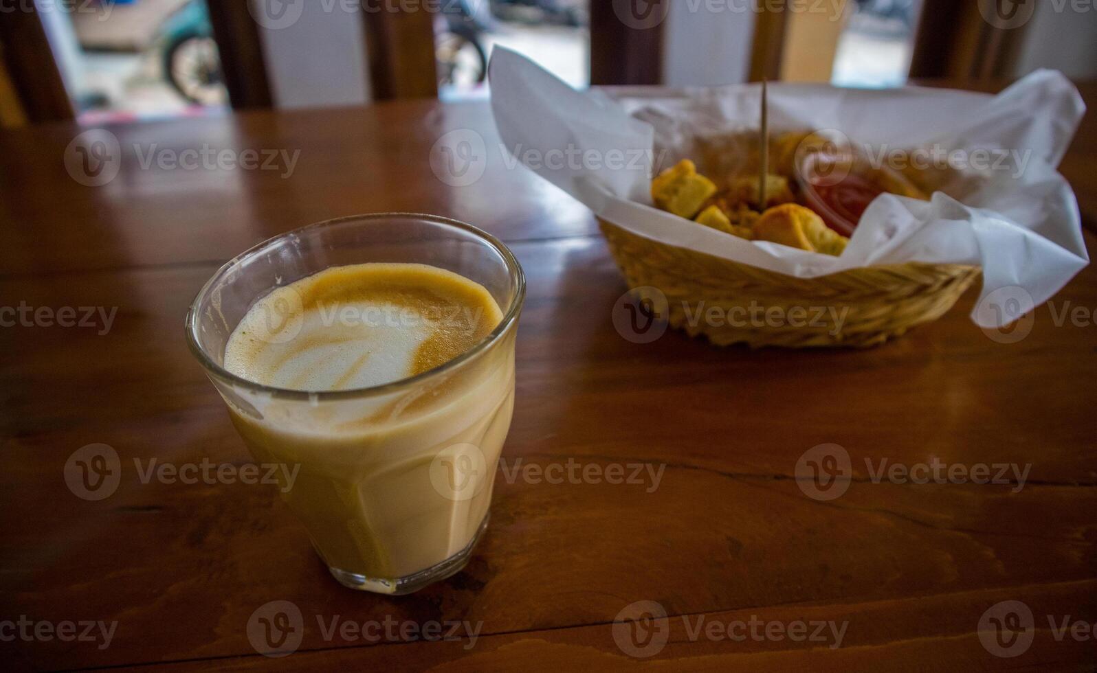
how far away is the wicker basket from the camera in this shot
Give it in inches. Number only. 14.2
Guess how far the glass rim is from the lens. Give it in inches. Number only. 9.3
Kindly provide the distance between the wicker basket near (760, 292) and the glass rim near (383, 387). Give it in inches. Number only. 7.1
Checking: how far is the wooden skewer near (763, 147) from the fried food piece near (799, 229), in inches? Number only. 2.0
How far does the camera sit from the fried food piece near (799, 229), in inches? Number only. 14.3
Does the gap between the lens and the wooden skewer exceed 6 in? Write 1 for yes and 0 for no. 1
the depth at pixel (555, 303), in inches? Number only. 16.4
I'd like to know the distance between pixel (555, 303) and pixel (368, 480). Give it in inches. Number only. 6.8
